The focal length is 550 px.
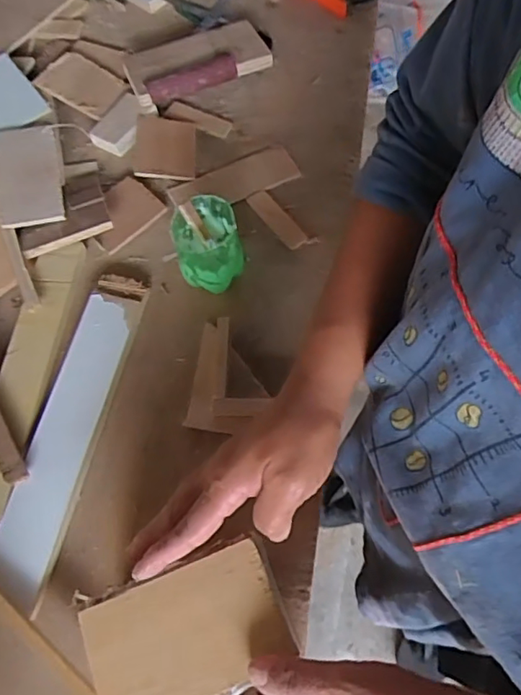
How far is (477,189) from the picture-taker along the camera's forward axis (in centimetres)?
24.0

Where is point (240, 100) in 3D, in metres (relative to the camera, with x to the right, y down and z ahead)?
(-0.022, -0.274, 0.609)

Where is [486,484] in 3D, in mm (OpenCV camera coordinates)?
(111, 67, 269)

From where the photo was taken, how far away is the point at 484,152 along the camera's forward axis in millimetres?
230

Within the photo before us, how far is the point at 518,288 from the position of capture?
0.212 metres

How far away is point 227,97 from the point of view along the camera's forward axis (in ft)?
1.999

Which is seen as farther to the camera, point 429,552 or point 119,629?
point 119,629

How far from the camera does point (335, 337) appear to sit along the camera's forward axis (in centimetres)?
34.1

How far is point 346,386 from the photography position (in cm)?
33.4

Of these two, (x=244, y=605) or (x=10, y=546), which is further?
(x=10, y=546)

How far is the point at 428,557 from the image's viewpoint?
29.4 cm

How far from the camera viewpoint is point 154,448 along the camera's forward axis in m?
0.454

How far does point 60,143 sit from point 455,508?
0.512 m

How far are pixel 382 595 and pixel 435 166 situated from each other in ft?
1.162

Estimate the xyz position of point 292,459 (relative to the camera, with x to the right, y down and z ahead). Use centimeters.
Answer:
(1.8, 6.3, 31.2)

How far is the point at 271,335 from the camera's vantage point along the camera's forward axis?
0.491 meters

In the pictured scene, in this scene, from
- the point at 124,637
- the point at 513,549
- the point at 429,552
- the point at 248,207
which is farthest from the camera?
the point at 248,207

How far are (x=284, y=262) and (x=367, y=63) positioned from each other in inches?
11.20

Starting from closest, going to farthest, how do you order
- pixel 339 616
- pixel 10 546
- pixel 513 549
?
pixel 513 549, pixel 10 546, pixel 339 616

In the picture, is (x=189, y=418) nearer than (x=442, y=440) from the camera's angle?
No

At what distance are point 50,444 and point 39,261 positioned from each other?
0.577 feet

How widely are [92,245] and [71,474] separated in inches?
8.62

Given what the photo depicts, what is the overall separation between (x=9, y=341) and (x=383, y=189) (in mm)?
349
